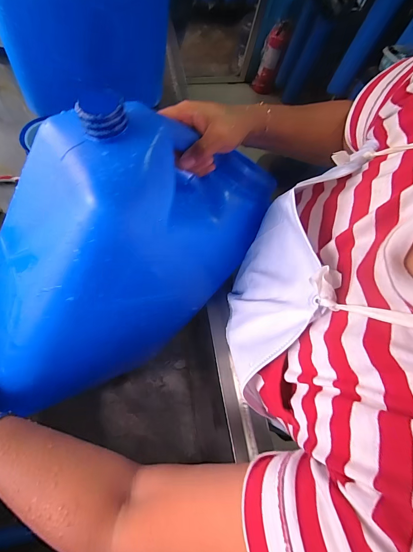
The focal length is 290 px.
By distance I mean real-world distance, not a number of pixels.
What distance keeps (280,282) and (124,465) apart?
0.235 meters

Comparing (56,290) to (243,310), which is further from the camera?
(243,310)

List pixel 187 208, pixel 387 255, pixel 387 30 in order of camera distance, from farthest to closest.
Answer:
1. pixel 387 30
2. pixel 187 208
3. pixel 387 255

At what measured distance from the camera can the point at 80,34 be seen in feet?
1.484

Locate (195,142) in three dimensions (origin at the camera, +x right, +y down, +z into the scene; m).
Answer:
(-0.013, -0.145, 0.293)

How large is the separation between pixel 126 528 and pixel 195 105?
0.384 metres

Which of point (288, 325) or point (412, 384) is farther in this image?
point (288, 325)

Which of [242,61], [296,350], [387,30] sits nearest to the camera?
[296,350]

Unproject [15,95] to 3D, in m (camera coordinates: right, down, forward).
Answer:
(-0.511, -0.484, 0.653)

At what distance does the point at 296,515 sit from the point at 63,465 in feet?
0.670

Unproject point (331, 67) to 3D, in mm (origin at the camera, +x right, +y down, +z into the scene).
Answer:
(804, -1376, 1831)

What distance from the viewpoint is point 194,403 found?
80.6cm

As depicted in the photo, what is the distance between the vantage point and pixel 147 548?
24.4cm

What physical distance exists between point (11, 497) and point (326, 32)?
7.014ft

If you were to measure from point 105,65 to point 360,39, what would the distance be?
4.279ft

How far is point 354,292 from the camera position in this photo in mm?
216

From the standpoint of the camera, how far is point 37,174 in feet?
0.777

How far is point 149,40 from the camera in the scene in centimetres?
51.4

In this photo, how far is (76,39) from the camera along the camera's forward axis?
457 millimetres

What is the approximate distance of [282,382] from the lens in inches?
9.69

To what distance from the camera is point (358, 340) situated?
196 mm

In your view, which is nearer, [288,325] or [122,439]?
[288,325]

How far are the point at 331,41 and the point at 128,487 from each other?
2190 mm
